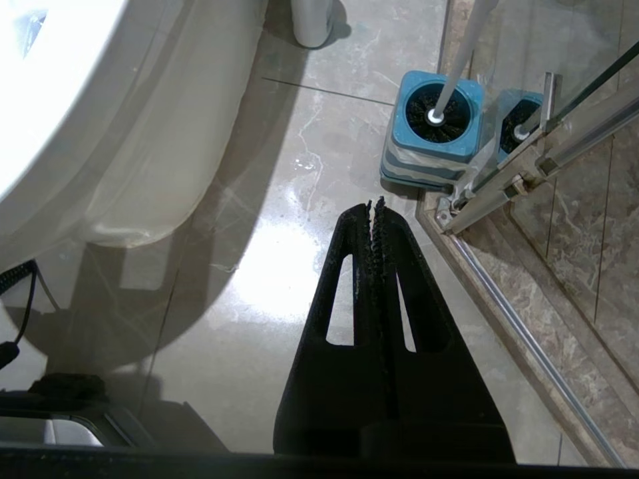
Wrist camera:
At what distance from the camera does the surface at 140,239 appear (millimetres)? 625 millimetres
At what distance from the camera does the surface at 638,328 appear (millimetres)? 622 millimetres
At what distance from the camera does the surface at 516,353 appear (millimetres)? 608 millimetres
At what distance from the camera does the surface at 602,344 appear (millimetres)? 618 millimetres
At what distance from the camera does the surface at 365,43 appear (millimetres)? 722 millimetres
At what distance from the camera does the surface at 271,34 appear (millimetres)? 719 millimetres
